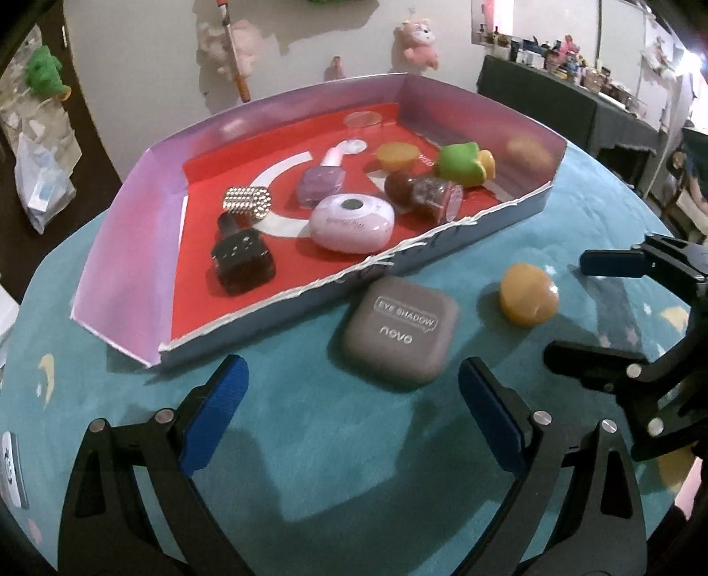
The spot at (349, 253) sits 16.9 cm from the camera.
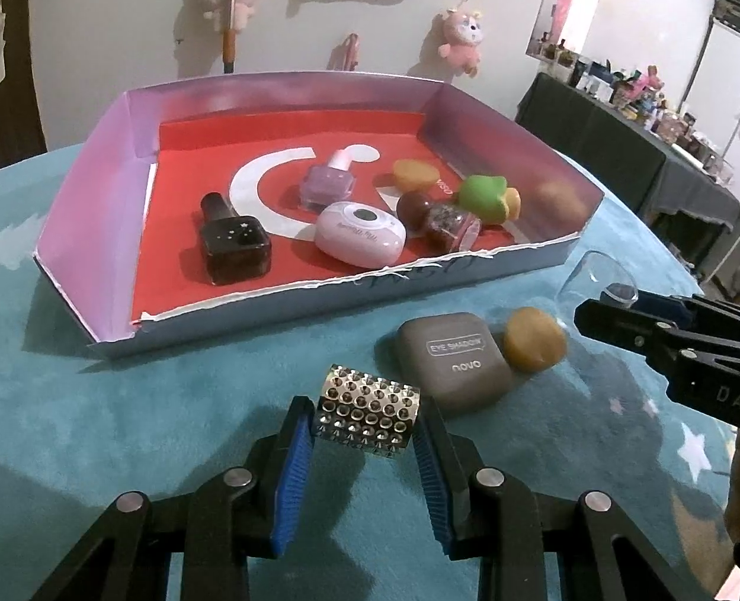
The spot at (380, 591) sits 10.0 cm from the camera.
